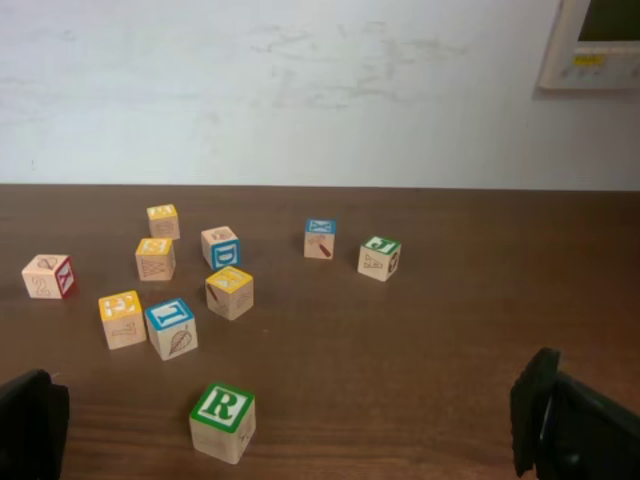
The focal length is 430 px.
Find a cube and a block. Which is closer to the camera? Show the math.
Cube: pixel (228, 286), depth ≈ 36.4 cm
Block: pixel (223, 420), depth ≈ 25.1 cm
Depths: 25.1 < 36.4
Answer: block
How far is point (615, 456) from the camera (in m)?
0.067
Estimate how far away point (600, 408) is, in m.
0.071
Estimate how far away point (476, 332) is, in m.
0.359
